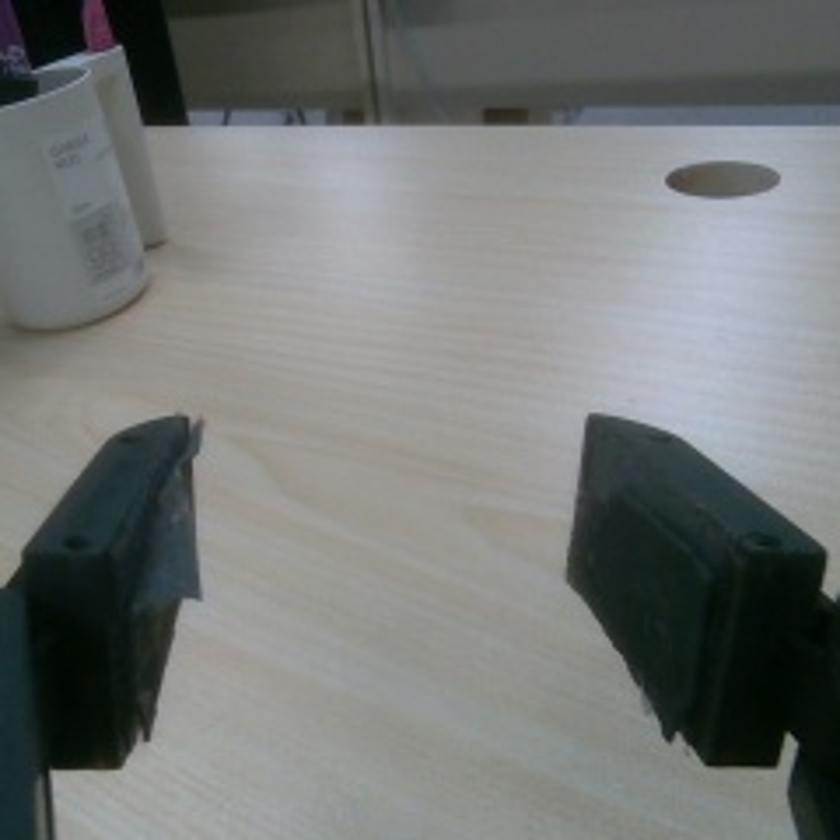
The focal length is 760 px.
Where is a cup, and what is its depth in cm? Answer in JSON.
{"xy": [22, 155], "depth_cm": 29.9}
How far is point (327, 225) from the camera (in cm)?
39.7
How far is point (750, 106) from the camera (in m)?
1.477
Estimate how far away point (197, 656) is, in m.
0.186
